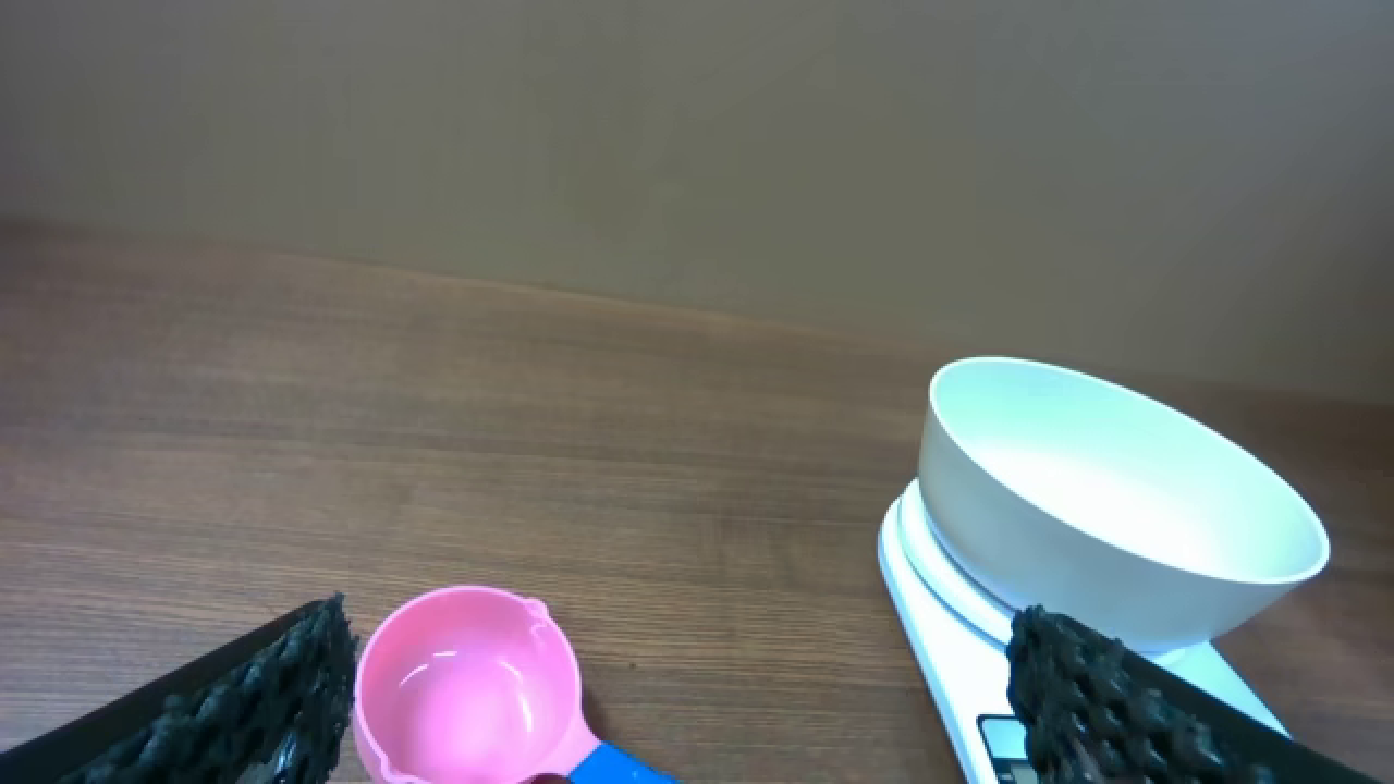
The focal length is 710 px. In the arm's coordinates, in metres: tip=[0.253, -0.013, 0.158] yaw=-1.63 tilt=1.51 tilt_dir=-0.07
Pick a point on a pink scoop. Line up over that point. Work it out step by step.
Pink scoop: pixel (467, 687)
Where the gripper would land: below the picture
Gap right in the picture ≈ -0.059 m
Gap up in the picture ≈ 0.107 m
Picture right, in the arm's axes = (cos(yaw), sin(yaw)) = (cos(-1.63), sin(-1.63)) = (-0.059, -0.998)
Picture up, in the arm's axes = (-sin(yaw), cos(yaw)) = (0.998, -0.059)
Move = gap right × picture right + gap up × picture up = -0.059 × (-0.059, -0.998) + 0.107 × (0.998, -0.059) = (0.110, 0.053) m
Target = tip + move = (0.253, -0.013) + (0.110, 0.053) = (0.363, 0.040) m
Distance to move = √(0.110² + 0.053²) = 0.122 m
Lined up before the move (within 0.02 m)? 0.122 ≥ 0.02, so no
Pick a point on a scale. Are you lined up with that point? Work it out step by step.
Scale: pixel (955, 619)
Where the gripper would land: below the picture
Gap right in the picture ≈ 0.143 m
Gap up in the picture ≈ 0.161 m
Picture right, in the arm's axes = (cos(yaw), sin(yaw)) = (cos(-1.63), sin(-1.63)) = (-0.059, -0.998)
Picture up, in the arm's axes = (-sin(yaw), cos(yaw)) = (0.998, -0.059)
Move = gap right × picture right + gap up × picture up = 0.143 × (-0.059, -0.998) + 0.161 × (0.998, -0.059) = (0.152, -0.152) m
Target = tip + move = (0.253, -0.013) + (0.152, -0.152) = (0.405, -0.165) m
Distance to move = √(0.152² + (-0.152)²) = 0.215 m
Lined up (within 0.02 m)? 0.215 ≥ 0.02, so no
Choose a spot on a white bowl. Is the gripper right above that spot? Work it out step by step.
White bowl: pixel (1111, 515)
Where the gripper would land: below the picture
Gap right in the picture ≈ 0.245 m
Gap up in the picture ≈ 0.228 m
Picture right, in the arm's axes = (cos(yaw), sin(yaw)) = (cos(-1.63), sin(-1.63)) = (-0.059, -0.998)
Picture up, in the arm's axes = (-sin(yaw), cos(yaw)) = (0.998, -0.059)
Move = gap right × picture right + gap up × picture up = 0.245 × (-0.059, -0.998) + 0.228 × (0.998, -0.059) = (0.213, -0.258) m
Target = tip + move = (0.253, -0.013) + (0.213, -0.258) = (0.466, -0.271) m
Distance to move = √(0.213² + (-0.258)²) = 0.335 m
Lined up (within 0.02 m)? 0.335 ≥ 0.02, so no
